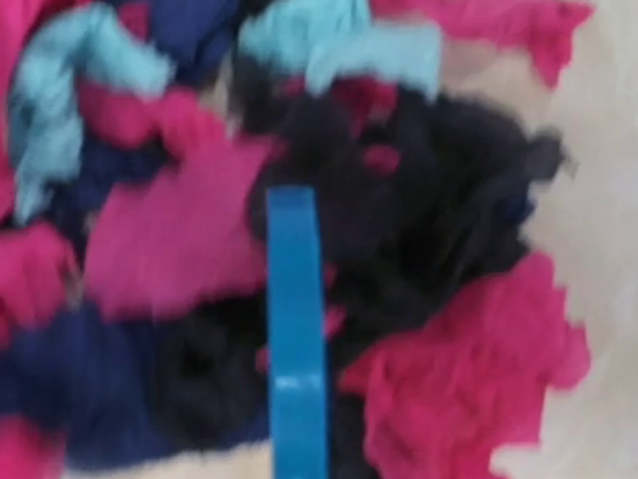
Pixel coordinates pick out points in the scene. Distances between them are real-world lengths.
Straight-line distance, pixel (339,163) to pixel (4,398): 10 cm.
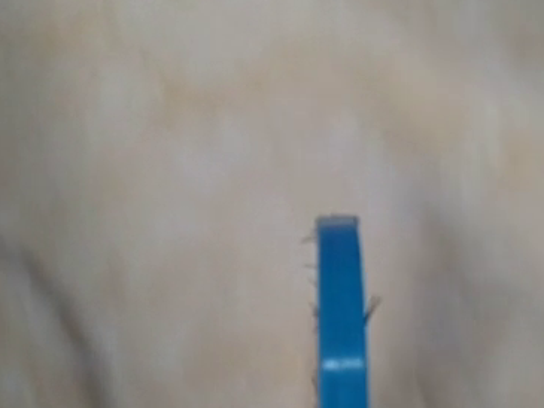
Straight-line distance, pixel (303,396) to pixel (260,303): 3 cm.
